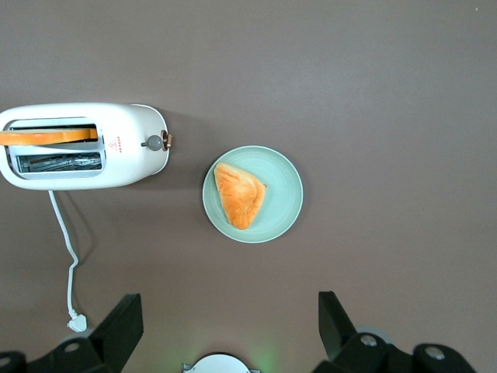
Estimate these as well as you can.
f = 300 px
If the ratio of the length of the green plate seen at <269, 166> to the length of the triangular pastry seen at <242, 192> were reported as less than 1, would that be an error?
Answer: yes
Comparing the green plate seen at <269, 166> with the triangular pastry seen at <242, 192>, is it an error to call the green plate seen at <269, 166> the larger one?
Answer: no
